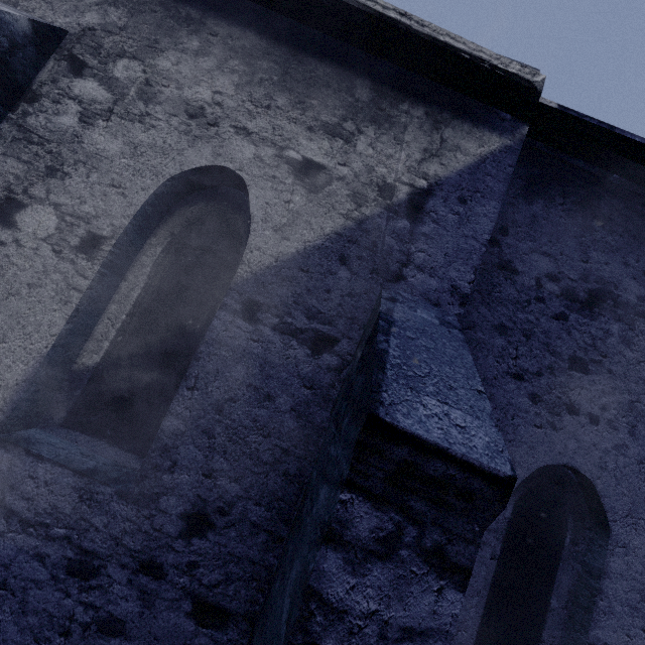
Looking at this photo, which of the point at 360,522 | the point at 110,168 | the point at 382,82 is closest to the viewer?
the point at 360,522

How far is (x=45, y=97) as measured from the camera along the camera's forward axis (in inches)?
114

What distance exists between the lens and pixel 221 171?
2980mm

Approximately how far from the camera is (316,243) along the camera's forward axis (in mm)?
2818

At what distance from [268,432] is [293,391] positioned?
37cm

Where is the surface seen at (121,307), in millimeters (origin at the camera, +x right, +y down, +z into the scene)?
(-1839, -134, 2949)

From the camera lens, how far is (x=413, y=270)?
2.84 metres

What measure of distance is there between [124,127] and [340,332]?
2656 mm

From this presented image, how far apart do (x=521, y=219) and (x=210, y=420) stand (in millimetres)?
3607

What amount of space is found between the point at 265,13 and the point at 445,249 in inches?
116

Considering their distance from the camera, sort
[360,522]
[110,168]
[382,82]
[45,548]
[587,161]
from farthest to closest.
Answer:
1. [587,161]
2. [382,82]
3. [110,168]
4. [45,548]
5. [360,522]

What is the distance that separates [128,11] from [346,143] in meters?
2.47

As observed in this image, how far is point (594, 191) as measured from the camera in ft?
11.5

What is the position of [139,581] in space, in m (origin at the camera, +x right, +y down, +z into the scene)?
(-1.29, 1.83, 2.28)

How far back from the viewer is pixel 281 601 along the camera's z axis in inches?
67.0

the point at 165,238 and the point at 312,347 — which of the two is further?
the point at 165,238

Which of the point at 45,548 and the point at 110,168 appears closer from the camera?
the point at 45,548

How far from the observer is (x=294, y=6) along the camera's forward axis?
3061mm

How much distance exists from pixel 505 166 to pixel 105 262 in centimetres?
372

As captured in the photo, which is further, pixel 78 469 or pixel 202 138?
pixel 202 138

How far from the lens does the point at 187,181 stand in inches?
118

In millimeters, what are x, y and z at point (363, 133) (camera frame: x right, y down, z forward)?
(385, -1783, 3043)

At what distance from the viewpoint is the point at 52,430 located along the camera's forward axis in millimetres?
2740
